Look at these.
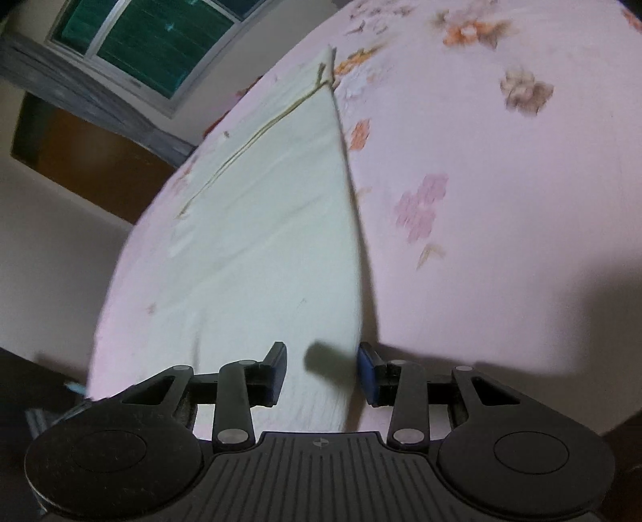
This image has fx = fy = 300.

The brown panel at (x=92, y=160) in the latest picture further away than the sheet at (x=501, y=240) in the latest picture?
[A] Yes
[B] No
A
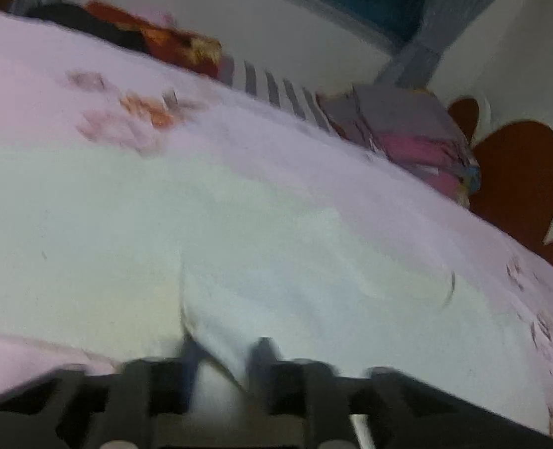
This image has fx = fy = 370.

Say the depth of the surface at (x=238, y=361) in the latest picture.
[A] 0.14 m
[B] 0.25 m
A
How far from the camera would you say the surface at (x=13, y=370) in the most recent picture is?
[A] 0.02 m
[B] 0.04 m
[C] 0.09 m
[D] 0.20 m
C
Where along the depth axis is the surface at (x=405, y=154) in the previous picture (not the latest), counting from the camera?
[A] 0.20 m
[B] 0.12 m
A
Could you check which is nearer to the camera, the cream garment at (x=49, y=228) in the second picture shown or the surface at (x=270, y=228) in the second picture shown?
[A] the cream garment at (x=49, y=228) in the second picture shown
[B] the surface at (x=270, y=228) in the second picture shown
A
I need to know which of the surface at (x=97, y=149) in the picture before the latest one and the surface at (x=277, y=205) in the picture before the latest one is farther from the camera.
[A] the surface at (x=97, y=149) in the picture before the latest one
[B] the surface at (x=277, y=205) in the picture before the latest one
A
